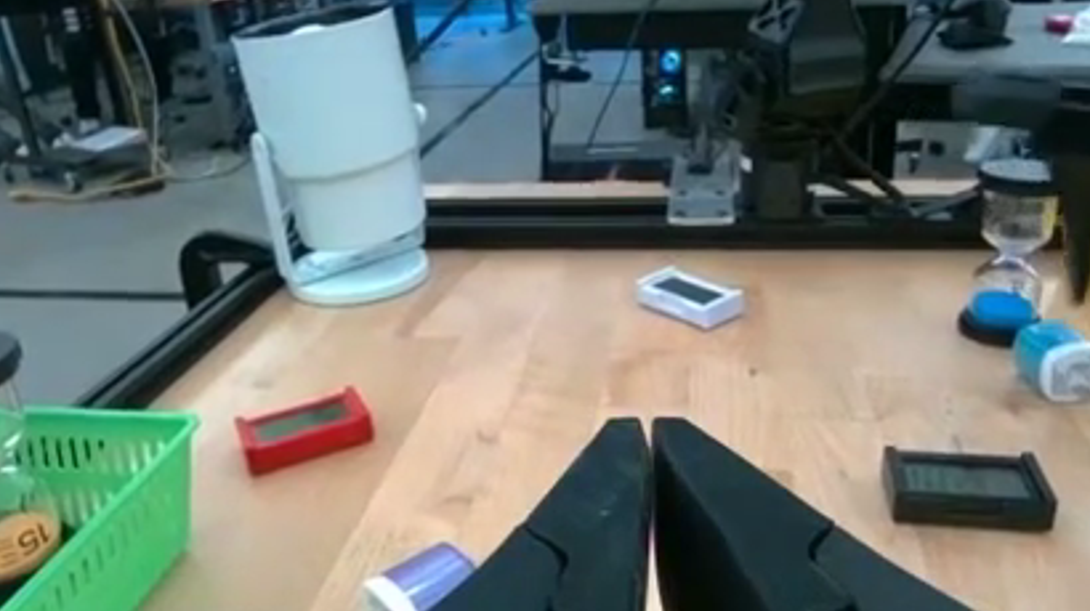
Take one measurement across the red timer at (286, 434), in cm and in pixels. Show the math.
Real span ≈ 6.0 cm
Edge pixels: (243, 448), (365, 411)
Apparent span = √((365 − 243)² + (448 − 411)²) = 127 px
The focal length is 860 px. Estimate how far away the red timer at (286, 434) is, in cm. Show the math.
Depth = focal length × real span ÷ apparent span = 860 × 6.0 ÷ 127 = 40.6 cm
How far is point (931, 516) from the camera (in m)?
0.351
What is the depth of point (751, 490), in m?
0.082
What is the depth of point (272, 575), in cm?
34.7
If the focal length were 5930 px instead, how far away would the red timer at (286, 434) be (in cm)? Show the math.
Depth = focal length × real span ÷ apparent span = 5930 × 6.0 ÷ 127 = 280.2 cm
